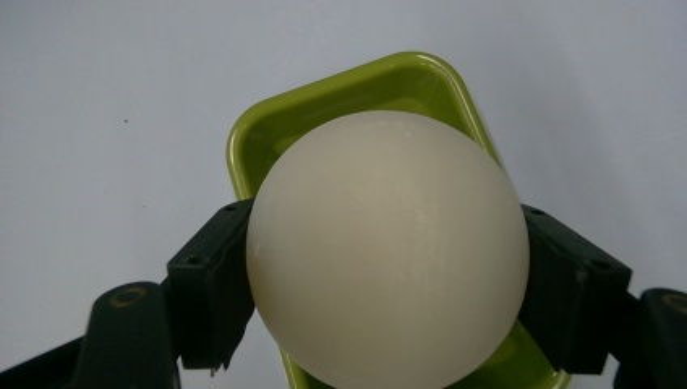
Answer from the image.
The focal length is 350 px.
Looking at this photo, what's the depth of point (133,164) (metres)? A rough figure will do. 0.17 metres.
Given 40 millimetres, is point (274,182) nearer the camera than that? No.
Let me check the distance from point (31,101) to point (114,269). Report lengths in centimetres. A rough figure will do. 11 centimetres.
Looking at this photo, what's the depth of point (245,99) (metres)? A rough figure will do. 0.17 metres.
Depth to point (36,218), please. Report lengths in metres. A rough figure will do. 0.17 metres.
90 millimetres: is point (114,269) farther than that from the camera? Yes.
